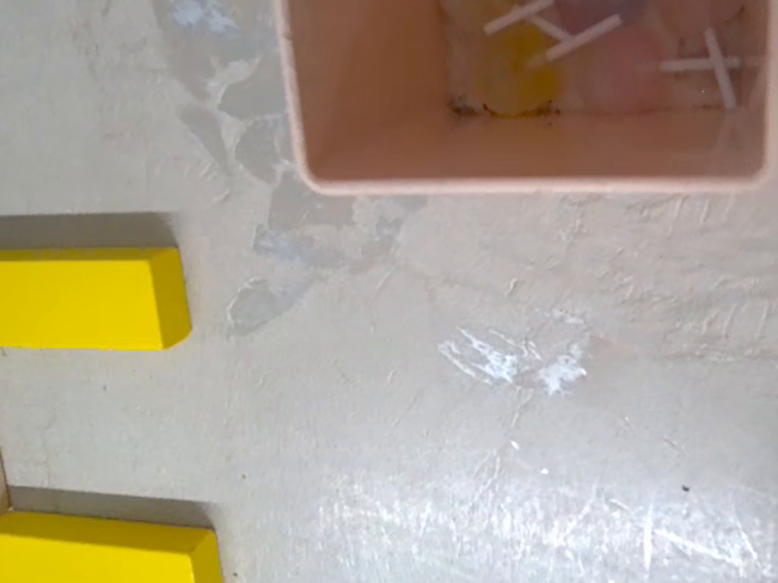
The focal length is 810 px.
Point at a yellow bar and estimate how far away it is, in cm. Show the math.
Pixel: (12, 298)
Opposite edges: (57, 250), (57, 348)
Size in the image = 348 - 250 = 98 px
True size ~ 3.2 cm
Distance = focal length * true size / size in the image = 810 * 3.2 / 98 = 26.4 cm
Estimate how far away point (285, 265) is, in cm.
26.3
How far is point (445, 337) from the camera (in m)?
0.26
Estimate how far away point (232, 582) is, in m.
0.30
